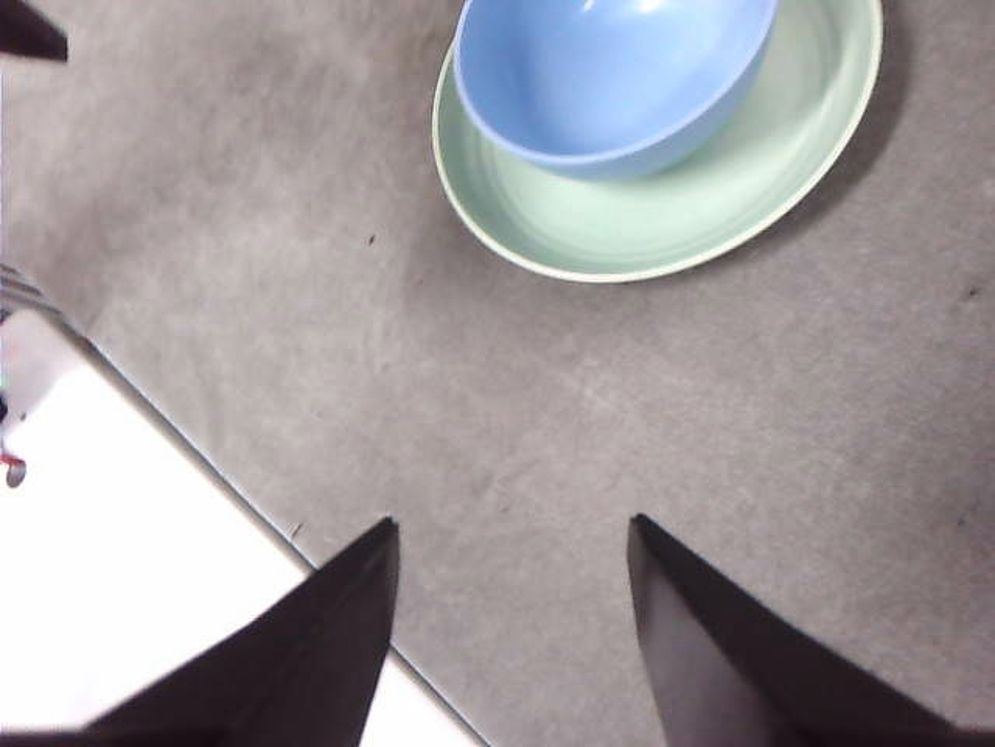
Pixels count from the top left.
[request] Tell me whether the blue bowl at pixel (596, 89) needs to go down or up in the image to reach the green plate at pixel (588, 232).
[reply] down
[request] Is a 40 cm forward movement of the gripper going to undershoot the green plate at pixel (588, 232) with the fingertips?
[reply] no
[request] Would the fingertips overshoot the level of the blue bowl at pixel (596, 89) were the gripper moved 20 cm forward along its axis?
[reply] no
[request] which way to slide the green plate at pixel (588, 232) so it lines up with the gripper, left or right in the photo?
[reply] left
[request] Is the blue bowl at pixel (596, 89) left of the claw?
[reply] no
